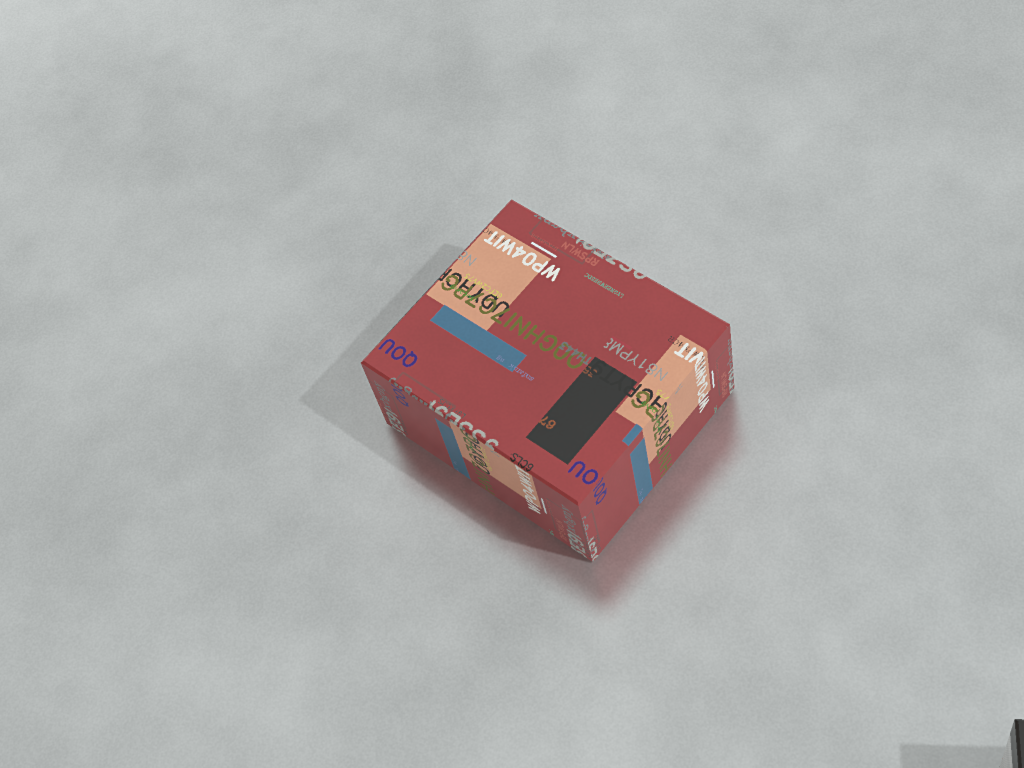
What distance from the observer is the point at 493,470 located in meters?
0.48

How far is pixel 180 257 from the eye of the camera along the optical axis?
22.31 inches

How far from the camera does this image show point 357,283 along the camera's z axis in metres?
0.55

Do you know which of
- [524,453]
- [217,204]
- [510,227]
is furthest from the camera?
[217,204]

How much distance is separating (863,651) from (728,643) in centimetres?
3.7

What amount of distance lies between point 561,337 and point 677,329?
0.109 ft

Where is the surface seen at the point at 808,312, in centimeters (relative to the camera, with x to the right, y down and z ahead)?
(9.1, -2.2, 51.9)

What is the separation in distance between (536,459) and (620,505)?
0.108 ft

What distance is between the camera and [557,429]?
1.533ft

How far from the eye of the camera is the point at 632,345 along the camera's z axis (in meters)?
0.48

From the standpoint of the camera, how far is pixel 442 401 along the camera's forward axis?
1.567ft

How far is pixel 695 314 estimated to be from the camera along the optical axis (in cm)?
48.0

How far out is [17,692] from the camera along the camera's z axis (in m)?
0.49

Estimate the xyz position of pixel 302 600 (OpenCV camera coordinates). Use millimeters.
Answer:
(-62, 64, 495)

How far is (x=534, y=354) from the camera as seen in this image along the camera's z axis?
0.48 meters

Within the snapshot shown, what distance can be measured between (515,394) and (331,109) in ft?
0.54

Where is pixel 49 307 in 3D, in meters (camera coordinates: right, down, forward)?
(-0.155, -0.026, 0.564)

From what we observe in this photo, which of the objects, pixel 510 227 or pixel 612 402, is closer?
pixel 612 402

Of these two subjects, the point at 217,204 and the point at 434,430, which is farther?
the point at 217,204

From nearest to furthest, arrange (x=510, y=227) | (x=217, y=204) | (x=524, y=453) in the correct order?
1. (x=524, y=453)
2. (x=510, y=227)
3. (x=217, y=204)

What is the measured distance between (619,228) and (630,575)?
0.403 ft

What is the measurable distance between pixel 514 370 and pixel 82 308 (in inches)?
6.59
